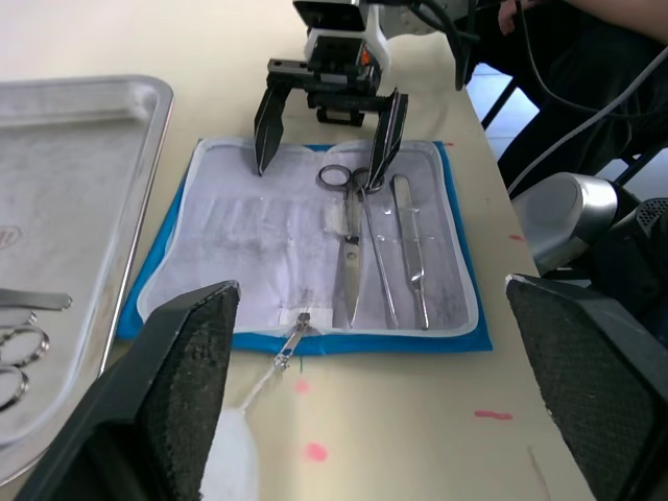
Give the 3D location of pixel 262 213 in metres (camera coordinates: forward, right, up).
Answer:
(0.256, -0.044, 0.023)

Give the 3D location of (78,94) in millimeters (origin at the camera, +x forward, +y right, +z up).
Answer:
(320, -202, 124)

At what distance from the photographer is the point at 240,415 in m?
0.178

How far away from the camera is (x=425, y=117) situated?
326 mm

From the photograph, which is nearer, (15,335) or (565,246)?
(15,335)

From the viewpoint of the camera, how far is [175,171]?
29.4 centimetres

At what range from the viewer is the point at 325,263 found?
228 millimetres

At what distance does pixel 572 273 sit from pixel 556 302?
42.0cm

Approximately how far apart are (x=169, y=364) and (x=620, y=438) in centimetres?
7.2

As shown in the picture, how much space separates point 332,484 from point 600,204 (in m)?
0.378

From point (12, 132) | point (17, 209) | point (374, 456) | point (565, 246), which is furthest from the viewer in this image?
point (565, 246)

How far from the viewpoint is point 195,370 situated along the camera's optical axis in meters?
0.072

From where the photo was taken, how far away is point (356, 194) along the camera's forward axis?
0.263 metres

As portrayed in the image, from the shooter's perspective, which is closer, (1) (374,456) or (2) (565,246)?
(1) (374,456)

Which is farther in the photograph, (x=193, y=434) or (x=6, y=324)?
(x=6, y=324)

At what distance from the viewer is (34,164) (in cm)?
31.0

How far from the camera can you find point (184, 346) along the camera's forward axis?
0.068m

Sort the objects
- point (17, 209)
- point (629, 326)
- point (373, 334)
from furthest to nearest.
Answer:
point (17, 209), point (373, 334), point (629, 326)

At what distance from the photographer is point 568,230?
15.96 inches

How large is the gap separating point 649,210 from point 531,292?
0.339m

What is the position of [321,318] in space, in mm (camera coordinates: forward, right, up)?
(206, -6, -34)

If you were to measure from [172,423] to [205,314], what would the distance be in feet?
0.072

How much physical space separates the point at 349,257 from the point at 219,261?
0.073m
